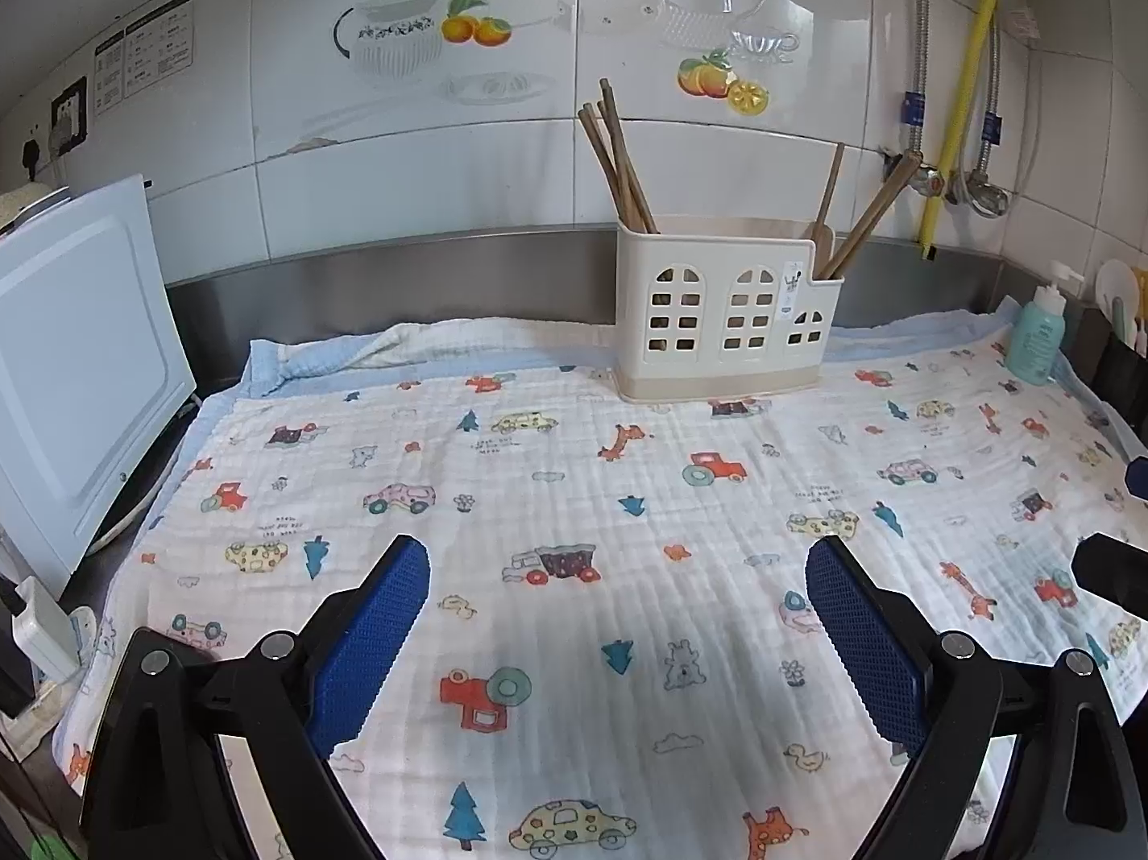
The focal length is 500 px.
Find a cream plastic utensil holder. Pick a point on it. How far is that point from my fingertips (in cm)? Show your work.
Where the fingertips would meet: pixel (616, 532), depth ≈ 13.1 cm
Cream plastic utensil holder: pixel (721, 305), depth ≈ 37.1 cm
Forward = object depth − fingertip depth = 37.1 − 13.1 = 24.0 cm
Right of the fingertips ≈ 8.0 cm
Down from the fingertips ≈ -11.0 cm
Total distance = √(forward² + right² + down²) = √(24.0² + 8.0² + (-11.0)²) = 27.6 cm
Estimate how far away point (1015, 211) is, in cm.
53.6
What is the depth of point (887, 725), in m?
0.065
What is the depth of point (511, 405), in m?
0.399
